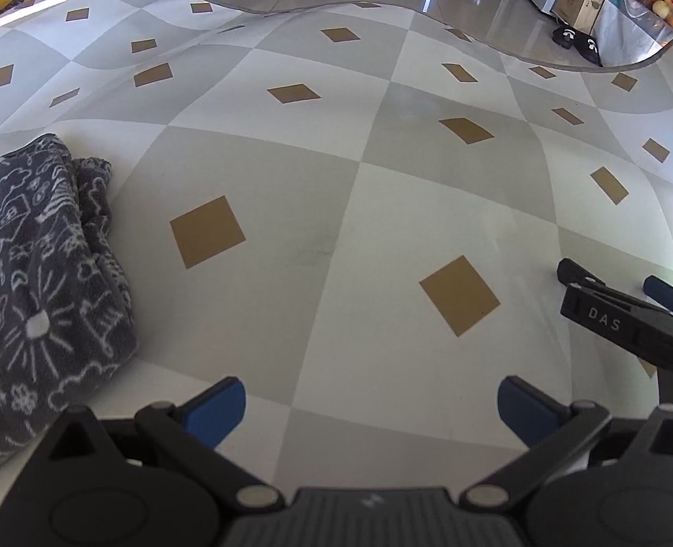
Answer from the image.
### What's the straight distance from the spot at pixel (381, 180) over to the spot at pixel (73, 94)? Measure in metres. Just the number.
0.438

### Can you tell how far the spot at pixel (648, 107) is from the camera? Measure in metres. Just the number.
0.469

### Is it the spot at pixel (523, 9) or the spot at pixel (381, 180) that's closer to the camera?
spot at pixel (381, 180)

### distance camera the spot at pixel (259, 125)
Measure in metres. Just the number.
0.308

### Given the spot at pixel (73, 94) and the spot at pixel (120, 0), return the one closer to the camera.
spot at pixel (73, 94)

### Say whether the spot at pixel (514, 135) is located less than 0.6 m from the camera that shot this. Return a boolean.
True

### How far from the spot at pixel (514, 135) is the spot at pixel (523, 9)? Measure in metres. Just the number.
2.160

